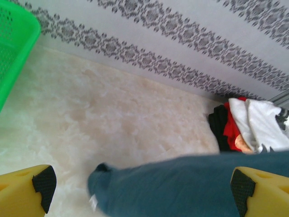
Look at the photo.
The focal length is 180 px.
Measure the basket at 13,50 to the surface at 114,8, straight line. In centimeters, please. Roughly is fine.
Approx. 26cm
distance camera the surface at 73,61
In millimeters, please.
Approx. 510mm
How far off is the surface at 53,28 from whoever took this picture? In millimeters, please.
Approx. 451mm
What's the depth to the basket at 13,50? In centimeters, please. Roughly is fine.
Approx. 43cm
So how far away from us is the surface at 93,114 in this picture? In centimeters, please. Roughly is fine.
Approx. 45cm
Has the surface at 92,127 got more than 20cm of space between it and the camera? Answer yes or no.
Yes
